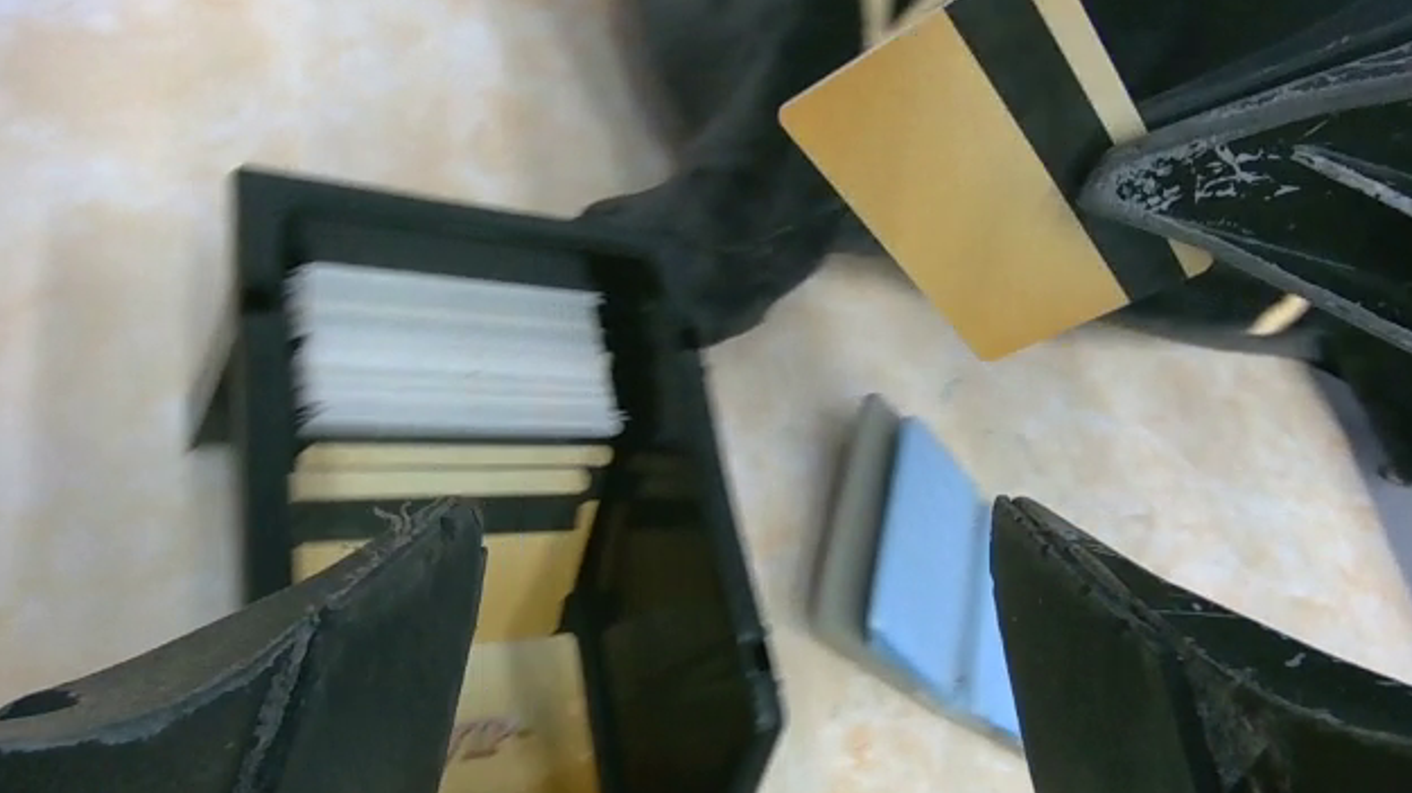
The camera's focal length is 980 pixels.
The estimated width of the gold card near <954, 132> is 5 centimetres.
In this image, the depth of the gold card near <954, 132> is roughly 18 centimetres.
